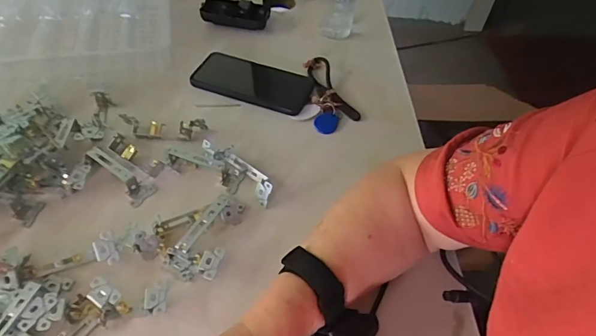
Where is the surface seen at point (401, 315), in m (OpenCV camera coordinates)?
(0.100, 0.143, 0.407)

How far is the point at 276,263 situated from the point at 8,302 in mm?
241

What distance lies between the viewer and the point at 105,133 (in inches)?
20.14

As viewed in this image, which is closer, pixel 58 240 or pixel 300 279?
pixel 300 279

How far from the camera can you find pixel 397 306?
0.411 metres

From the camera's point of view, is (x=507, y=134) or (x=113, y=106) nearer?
(x=507, y=134)

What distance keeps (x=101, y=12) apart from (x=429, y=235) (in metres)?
0.508

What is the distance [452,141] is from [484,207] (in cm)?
7.4

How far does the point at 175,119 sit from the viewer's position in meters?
0.581

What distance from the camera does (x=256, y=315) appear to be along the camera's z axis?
1.011 ft

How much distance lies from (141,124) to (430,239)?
1.255 ft

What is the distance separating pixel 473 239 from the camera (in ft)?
1.170

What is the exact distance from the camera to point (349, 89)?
63.6cm

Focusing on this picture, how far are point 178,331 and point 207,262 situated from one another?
0.219 ft

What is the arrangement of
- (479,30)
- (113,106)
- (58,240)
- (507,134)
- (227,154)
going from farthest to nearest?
(479,30) → (113,106) → (227,154) → (58,240) → (507,134)

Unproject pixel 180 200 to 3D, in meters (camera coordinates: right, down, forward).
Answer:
(-0.135, 0.037, 0.482)

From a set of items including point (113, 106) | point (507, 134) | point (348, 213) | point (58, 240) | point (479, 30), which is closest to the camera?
point (507, 134)

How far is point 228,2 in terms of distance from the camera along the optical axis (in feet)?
2.341

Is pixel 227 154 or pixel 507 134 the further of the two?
pixel 227 154

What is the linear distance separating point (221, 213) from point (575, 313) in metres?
0.318

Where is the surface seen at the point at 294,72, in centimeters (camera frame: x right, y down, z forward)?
(-0.5, -14.3, 62.7)

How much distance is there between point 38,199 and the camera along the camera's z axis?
0.469m

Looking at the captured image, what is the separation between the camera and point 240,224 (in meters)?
0.463
